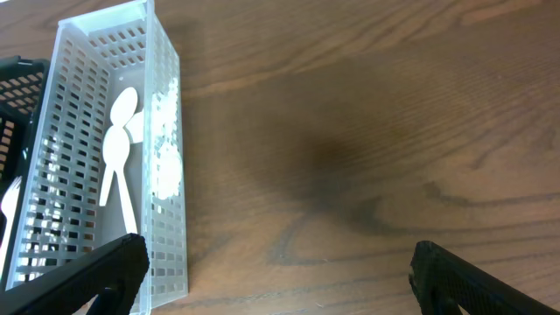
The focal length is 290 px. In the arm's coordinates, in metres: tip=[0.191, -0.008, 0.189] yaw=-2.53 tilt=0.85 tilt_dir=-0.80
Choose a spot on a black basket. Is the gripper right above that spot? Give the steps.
Black basket: at (24, 73)
Spot straight below the gripper: (313, 271)
Gap right in the picture ≈ -0.323 m
Gap up in the picture ≈ 0.210 m
Picture right, in the arm's axes = (cos(yaw), sin(yaw)) = (cos(-2.53), sin(-2.53)) = (-0.819, -0.574)
Picture up, in the arm's axes = (-sin(yaw), cos(yaw)) = (0.574, -0.819)
Move = gap right * picture right + gap up * picture up = -0.323 * (-0.819, -0.574) + 0.210 * (0.574, -0.819) = (0.385, 0.013) m
Target = tip + move = (0.191, -0.008) + (0.385, 0.013) = (0.576, 0.005) m
Length of the move = sqrt(0.385^2 + 0.013^2) = 0.385 m
Lined up (within 0.02 m)? 0.385 >= 0.02, so no
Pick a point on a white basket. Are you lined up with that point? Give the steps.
White basket: at (114, 55)
Spot straight below the gripper: (313, 271)
Gap right in the picture ≈ -0.258 m
Gap up in the picture ≈ 0.271 m
Picture right, in the arm's axes = (cos(yaw), sin(yaw)) = (cos(-2.53), sin(-2.53)) = (-0.819, -0.574)
Picture up, in the arm's axes = (-sin(yaw), cos(yaw)) = (0.574, -0.819)
Move = gap right * picture right + gap up * picture up = -0.258 * (-0.819, -0.574) + 0.271 * (0.574, -0.819) = (0.367, -0.074) m
Target = tip + move = (0.191, -0.008) + (0.367, -0.074) = (0.558, -0.082) m
Length of the move = sqrt(0.367^2 + (-0.074)^2) = 0.374 m
Lined up (within 0.02 m)? 0.374 >= 0.02, so no
